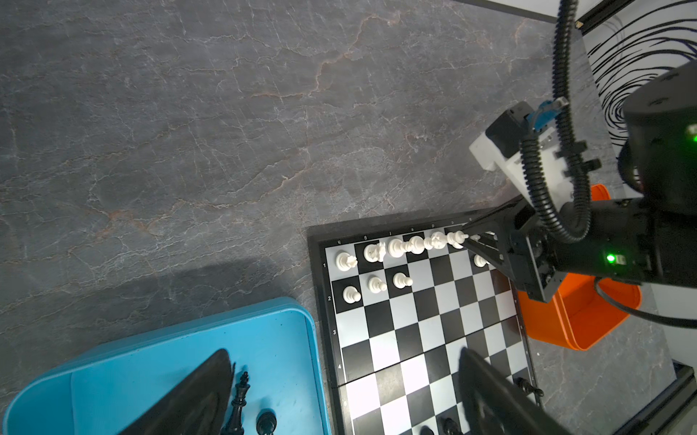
sensor-to-point <226, 136> distance - 25.5 cm
point <450, 120> z-depth - 36.7 cm
distance to point <437, 153> minus distance to point <314, 274> - 8.6 cm
camera proximity point <601, 382> vs point <491, 328> - Point <491, 328>
distance from camera to point <140, 256> - 21.6 cm
d(point <601, 382>, point <314, 274>) - 51.3 cm
